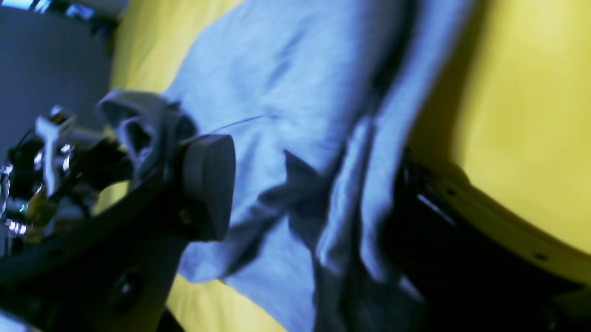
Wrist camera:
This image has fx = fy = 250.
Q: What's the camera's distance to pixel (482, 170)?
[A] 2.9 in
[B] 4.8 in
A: [A]
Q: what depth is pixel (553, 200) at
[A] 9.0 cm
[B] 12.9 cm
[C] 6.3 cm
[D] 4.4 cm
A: [C]
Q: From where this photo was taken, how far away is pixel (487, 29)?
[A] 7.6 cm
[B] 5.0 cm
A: [A]
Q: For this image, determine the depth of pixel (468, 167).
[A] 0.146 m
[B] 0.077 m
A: [B]
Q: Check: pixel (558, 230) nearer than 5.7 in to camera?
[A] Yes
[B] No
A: [A]
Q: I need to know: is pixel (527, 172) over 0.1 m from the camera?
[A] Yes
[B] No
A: [B]
